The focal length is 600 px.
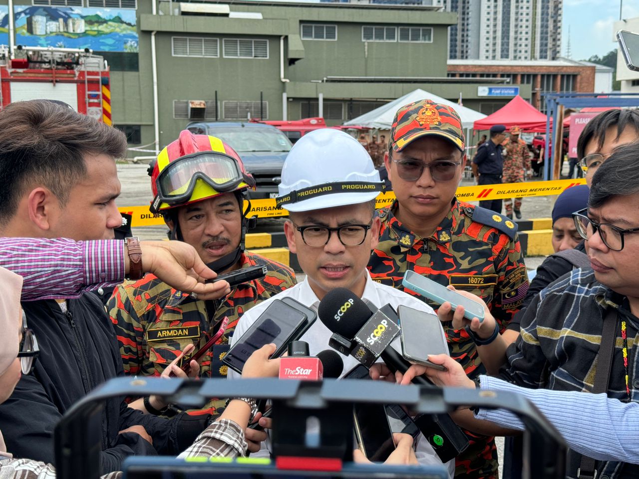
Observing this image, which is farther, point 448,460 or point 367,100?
point 367,100

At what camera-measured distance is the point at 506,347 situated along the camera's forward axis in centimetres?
249

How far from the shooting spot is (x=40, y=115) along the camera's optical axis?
6.80ft

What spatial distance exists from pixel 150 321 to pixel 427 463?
1546 mm

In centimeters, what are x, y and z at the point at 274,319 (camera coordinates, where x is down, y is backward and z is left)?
(25, -193, 14)

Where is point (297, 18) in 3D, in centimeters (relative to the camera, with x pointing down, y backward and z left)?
(-1554, -4256, 156)

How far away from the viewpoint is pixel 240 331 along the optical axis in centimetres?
228

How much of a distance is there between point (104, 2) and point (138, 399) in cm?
4196

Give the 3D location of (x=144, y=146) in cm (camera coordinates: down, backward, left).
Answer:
(-582, -3800, 1102)

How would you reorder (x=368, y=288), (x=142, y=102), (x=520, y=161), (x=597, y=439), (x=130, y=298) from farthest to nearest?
(x=142, y=102) → (x=520, y=161) → (x=130, y=298) → (x=368, y=288) → (x=597, y=439)

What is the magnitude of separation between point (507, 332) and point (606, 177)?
3.20 ft

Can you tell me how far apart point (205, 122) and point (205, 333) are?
1293 cm

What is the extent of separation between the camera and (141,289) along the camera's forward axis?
2.92 meters

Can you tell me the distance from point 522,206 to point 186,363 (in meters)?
16.4

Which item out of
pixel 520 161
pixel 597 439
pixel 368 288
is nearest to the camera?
pixel 597 439

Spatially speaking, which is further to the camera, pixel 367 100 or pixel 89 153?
pixel 367 100

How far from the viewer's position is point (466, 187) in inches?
444

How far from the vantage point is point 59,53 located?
46.8 ft

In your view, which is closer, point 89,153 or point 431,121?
point 89,153

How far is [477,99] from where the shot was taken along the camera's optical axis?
4084cm

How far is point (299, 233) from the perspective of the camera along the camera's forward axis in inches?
92.5

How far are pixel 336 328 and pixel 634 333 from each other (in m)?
1.04

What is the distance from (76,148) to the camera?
2.08 meters
